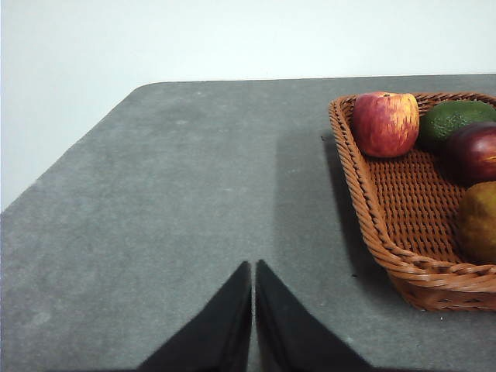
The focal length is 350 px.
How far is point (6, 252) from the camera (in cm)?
30.6
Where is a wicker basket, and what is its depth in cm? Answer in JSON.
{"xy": [372, 225], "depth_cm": 22.7}
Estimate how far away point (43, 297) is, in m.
0.262
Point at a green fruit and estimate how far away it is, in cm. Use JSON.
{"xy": [453, 118], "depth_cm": 36.7}
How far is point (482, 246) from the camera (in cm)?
24.3
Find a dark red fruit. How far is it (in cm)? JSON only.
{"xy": [474, 152], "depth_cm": 31.6}
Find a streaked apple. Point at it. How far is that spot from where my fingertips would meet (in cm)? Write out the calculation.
Where the fingertips would meet: at (256, 270), depth ≈ 12.3 cm
Streaked apple: at (385, 123), depth ≈ 35.8 cm
Ahead = object depth - fingertip depth = 35.8 - 12.3 = 23.5 cm
Right of the fingertips ≈ 13.2 cm
Down from the fingertips ≈ -9.3 cm
Straight-line distance = √(ahead² + right² + down²) = √(23.5² + 13.2² + (-9.3)²) = 28.5 cm
